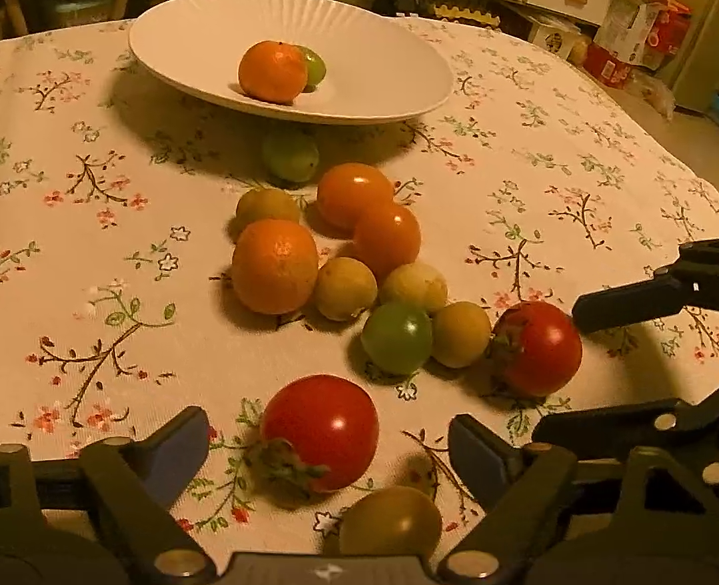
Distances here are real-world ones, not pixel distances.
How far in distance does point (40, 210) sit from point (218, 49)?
0.584 ft

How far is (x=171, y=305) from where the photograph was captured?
18.7cm

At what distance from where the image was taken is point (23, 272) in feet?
0.580

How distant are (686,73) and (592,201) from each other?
2117 millimetres

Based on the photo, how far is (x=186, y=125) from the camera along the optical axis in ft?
0.874

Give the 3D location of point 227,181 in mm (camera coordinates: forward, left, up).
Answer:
(243, 67, 57)

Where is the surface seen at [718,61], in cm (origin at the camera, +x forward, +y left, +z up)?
(173.1, -174.7, 111.5)

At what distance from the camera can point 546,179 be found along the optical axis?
1.034 feet

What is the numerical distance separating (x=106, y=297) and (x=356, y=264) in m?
0.102

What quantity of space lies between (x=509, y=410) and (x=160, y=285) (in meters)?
0.151

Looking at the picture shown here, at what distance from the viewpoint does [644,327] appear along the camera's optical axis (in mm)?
240

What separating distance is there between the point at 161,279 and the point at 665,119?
215.8cm

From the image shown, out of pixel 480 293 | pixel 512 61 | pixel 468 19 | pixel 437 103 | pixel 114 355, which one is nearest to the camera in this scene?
pixel 114 355

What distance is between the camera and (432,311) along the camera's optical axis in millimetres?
200

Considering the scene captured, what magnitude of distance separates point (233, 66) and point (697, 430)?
329mm

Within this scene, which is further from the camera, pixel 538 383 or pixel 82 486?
pixel 538 383

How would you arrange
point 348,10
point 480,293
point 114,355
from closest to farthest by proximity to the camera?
1. point 114,355
2. point 480,293
3. point 348,10

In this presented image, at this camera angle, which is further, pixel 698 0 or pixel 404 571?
pixel 698 0

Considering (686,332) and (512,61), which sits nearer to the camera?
(686,332)

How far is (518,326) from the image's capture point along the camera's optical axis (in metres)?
0.185

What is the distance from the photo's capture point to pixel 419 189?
0.268 metres

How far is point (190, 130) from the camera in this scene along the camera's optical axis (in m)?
0.265

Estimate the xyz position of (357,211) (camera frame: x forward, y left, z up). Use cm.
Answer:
(22.6, 0.1, 3.7)
